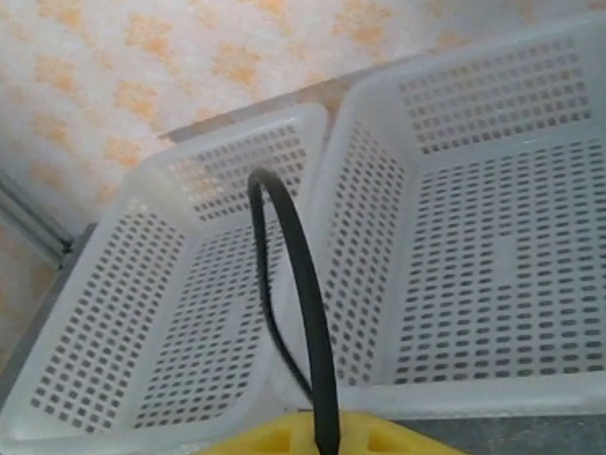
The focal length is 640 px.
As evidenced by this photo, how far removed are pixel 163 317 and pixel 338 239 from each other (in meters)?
0.251

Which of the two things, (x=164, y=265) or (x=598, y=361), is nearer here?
(x=598, y=361)

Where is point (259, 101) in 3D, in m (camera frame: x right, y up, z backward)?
(-0.047, 0.136, -0.684)

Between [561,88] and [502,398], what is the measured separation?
13.02 inches

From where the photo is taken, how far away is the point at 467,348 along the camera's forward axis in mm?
479

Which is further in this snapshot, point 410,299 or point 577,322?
point 410,299

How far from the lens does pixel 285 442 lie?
0.270 feet

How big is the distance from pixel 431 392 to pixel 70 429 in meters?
0.358

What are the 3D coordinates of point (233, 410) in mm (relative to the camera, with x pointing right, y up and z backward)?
(-45, -118, -417)

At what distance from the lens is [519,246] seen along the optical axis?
517mm

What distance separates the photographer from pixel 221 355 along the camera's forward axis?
23.76 inches

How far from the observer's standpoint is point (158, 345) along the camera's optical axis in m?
0.656

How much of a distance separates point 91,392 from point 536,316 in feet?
1.312

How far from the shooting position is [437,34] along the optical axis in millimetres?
572

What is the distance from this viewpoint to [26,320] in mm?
910

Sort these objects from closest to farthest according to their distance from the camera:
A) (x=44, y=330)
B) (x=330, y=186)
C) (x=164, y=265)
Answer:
(x=330, y=186) → (x=44, y=330) → (x=164, y=265)

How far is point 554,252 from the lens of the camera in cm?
49.6

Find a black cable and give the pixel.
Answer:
(298,293)
